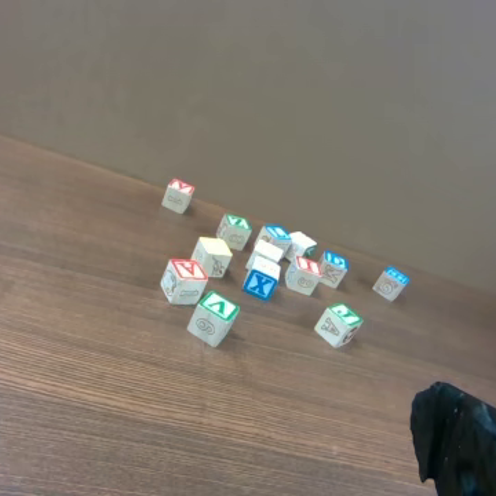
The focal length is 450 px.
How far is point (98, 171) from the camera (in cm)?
59.0
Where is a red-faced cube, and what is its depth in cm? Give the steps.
Position in the image: (305, 270)
Edges: (295, 290), (311, 259)
Size in pixels = sqrt((311 - 295)^2 + (290 - 259)^2) = 35 px
Physical size: about 3.9 cm
Distance from the camera = focal length * physical size / size in pixels = 450 * 3.9 / 35 = 50.1 cm
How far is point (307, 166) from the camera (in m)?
0.612
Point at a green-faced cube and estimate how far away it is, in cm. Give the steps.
Position in the image: (338, 324)
Edges: (323, 311), (352, 337)
Size in pixels = sqrt((352 - 323)^2 + (337 - 311)^2) = 39 px
Physical size: about 3.7 cm
Distance from the camera = focal length * physical size / size in pixels = 450 * 3.7 / 39 = 42.7 cm
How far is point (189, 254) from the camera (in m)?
0.494
